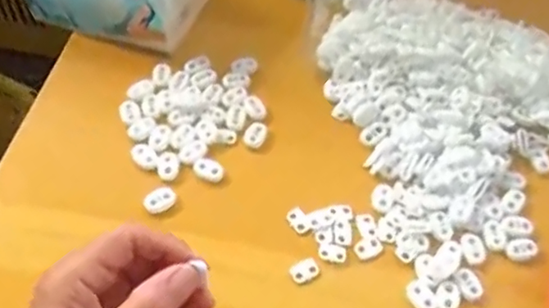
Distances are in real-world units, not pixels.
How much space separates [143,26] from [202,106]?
0.269 ft

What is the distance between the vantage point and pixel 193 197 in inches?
16.26

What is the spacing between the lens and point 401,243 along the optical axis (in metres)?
0.403

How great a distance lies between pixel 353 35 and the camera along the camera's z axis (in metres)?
0.485

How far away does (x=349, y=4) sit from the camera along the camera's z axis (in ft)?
1.664

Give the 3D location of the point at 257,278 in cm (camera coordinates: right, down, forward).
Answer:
(-1.1, 8.2, 38.6)

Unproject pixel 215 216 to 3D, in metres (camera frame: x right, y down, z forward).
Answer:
(-0.041, 0.044, 0.406)

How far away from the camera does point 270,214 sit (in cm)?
41.0

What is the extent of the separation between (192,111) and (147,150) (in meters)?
0.048

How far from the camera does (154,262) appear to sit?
0.316 meters

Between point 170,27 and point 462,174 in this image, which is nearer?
point 462,174

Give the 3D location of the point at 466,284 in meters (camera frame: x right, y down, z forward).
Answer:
(0.128, 0.087, 0.388)

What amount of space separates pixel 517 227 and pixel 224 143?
222 millimetres

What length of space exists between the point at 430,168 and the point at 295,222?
0.108m

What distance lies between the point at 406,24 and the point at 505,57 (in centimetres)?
8.5

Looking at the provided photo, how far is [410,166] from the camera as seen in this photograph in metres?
0.430

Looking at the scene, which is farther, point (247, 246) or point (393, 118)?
point (393, 118)

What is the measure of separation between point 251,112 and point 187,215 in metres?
0.100

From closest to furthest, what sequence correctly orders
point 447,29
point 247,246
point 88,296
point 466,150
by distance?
point 88,296 → point 247,246 → point 466,150 → point 447,29

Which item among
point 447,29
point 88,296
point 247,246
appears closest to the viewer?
point 88,296

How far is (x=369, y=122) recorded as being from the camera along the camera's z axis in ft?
1.476

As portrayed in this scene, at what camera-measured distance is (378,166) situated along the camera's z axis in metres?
0.435

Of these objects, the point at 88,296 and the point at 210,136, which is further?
the point at 210,136
